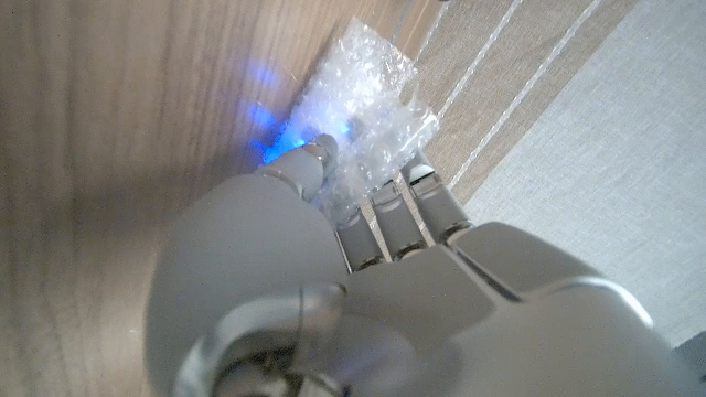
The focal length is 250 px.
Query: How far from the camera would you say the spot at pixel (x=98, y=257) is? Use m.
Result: 0.084 m.
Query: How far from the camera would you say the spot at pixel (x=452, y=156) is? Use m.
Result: 0.557 m.
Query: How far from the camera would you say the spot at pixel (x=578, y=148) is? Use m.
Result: 0.491 m.
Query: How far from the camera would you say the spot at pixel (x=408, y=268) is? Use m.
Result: 0.072 m.
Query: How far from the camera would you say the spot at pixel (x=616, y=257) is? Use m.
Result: 0.530 m.
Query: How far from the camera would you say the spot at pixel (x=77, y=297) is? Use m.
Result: 0.085 m.
